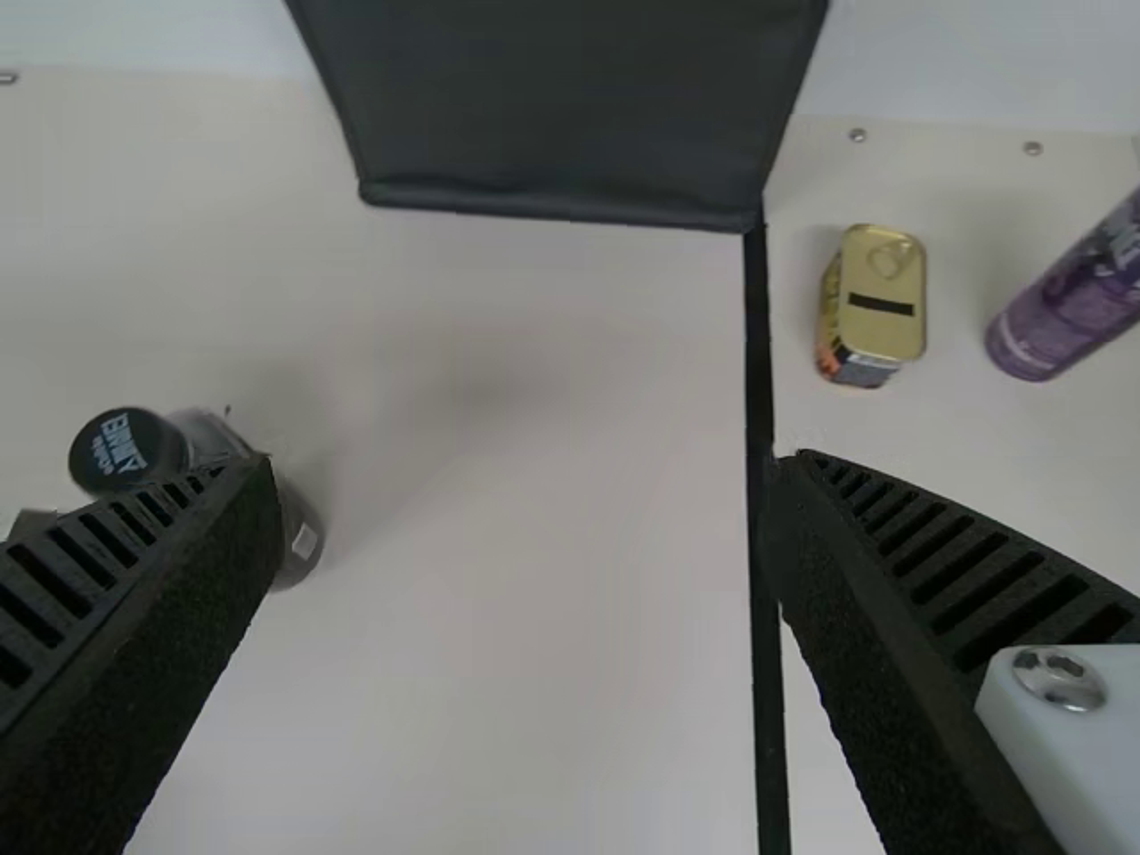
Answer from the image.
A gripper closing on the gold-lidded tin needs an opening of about 6.3 centimetres.
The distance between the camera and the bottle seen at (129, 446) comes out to 27.5 centimetres.
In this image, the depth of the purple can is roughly 40.4 centimetres.
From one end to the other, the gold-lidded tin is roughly 10.9 centimetres.
